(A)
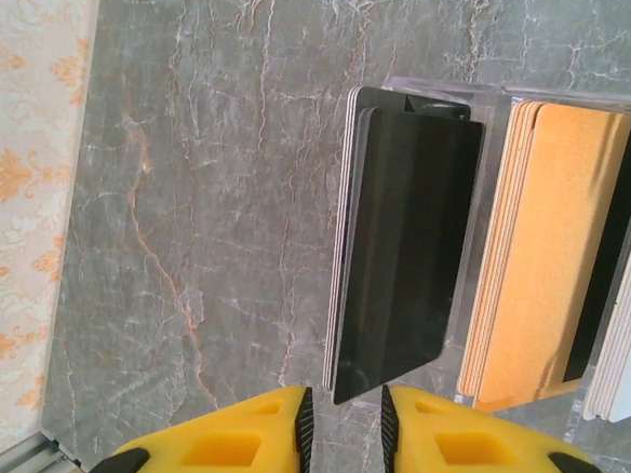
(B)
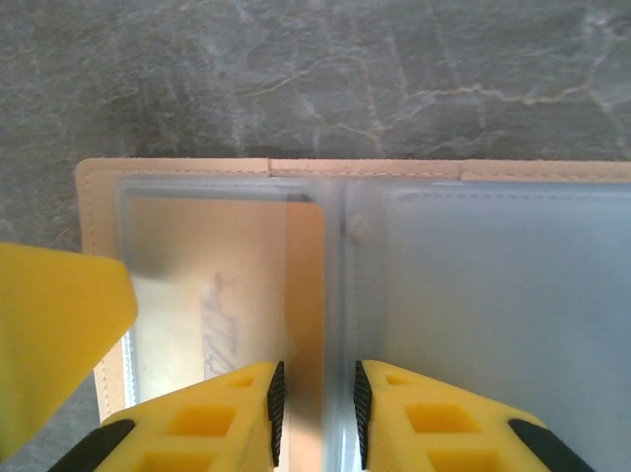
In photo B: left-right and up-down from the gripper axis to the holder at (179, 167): left: 0.04 metres, up: 0.04 metres
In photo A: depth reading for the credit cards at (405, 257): 0.12 metres
